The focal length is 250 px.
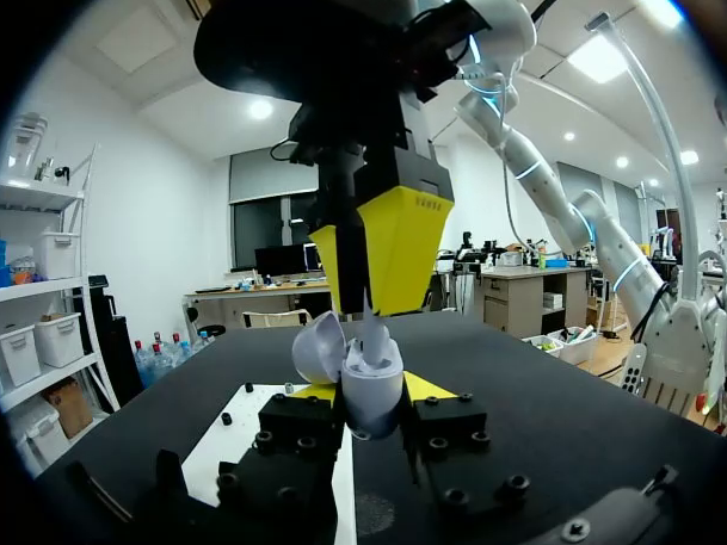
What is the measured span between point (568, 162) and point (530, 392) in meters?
4.389

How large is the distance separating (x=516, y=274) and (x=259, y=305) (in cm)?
248.2

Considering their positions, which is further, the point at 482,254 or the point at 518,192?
the point at 518,192

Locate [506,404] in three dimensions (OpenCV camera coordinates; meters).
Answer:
(0.160, 0.148, 0.220)

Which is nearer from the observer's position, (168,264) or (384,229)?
(384,229)

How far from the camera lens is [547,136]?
2.208 meters

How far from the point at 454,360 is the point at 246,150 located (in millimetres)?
3315

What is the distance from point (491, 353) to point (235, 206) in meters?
3.280

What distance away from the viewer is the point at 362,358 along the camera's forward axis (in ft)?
0.305

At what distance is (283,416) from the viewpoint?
6.6cm

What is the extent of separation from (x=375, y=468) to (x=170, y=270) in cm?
269.9

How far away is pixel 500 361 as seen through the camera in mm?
330

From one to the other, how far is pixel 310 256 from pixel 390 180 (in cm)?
263.0

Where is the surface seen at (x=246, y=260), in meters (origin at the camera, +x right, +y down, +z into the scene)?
(-1.448, -0.154, 2.880)

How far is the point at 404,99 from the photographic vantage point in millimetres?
70

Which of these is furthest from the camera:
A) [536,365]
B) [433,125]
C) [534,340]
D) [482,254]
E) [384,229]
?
[433,125]

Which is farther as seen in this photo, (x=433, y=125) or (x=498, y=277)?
(x=433, y=125)

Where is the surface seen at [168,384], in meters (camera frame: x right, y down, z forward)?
(-0.326, 0.182, 0.293)

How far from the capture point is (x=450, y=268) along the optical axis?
229.9cm

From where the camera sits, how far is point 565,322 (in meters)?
1.561

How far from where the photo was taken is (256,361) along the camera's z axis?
417 millimetres

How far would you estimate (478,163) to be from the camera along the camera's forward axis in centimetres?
268.4

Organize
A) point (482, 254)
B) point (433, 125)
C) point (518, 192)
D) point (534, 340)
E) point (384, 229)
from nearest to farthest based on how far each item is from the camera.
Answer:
1. point (384, 229)
2. point (534, 340)
3. point (482, 254)
4. point (433, 125)
5. point (518, 192)
